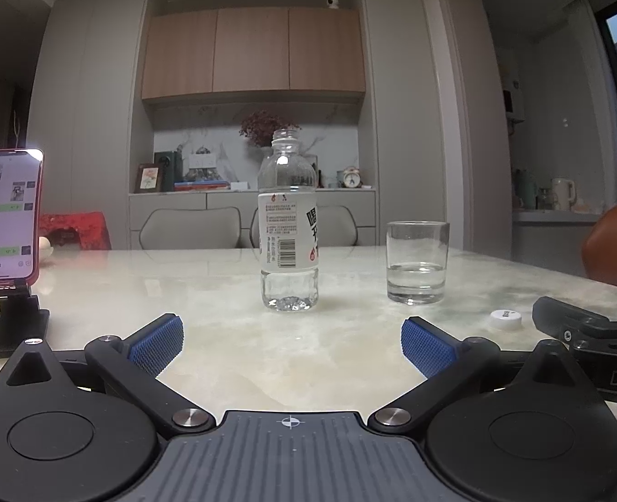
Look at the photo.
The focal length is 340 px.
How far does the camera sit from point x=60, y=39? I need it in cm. approximately 138.2 cm
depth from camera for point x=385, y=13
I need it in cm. approximately 156.3 cm
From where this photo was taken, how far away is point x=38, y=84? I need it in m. approximately 1.402 m
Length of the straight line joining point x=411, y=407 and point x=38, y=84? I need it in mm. approximately 2353 mm
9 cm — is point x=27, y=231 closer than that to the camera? no
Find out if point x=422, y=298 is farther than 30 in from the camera no
